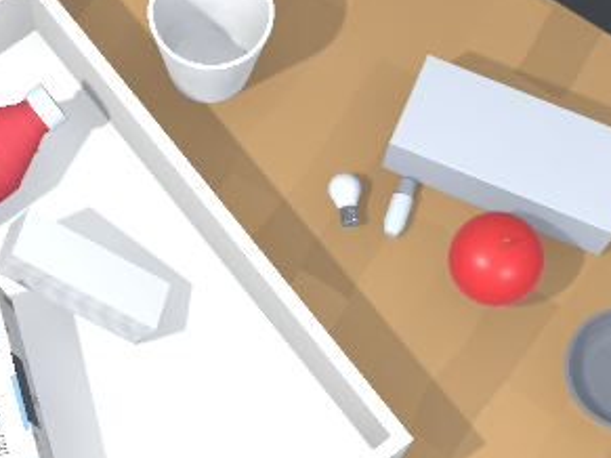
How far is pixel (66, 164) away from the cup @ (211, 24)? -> 14 cm
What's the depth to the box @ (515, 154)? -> 110 cm
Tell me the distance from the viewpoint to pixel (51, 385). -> 107 cm
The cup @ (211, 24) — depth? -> 116 cm
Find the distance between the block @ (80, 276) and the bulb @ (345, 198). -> 19 cm
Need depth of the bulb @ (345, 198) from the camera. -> 111 cm
